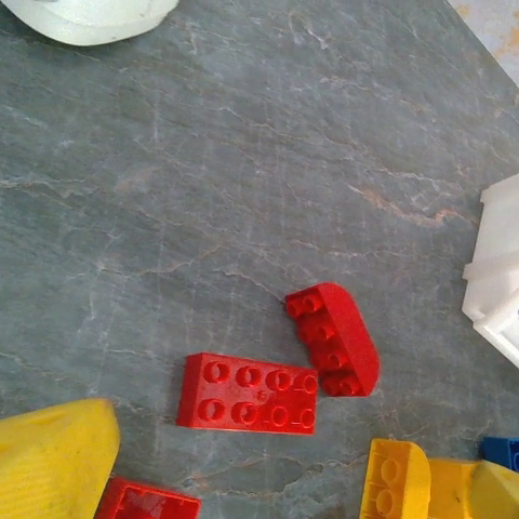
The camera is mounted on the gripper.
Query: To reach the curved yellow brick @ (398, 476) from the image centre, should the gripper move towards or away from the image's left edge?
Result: away from
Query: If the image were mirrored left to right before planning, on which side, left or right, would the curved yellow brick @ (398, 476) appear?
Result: left
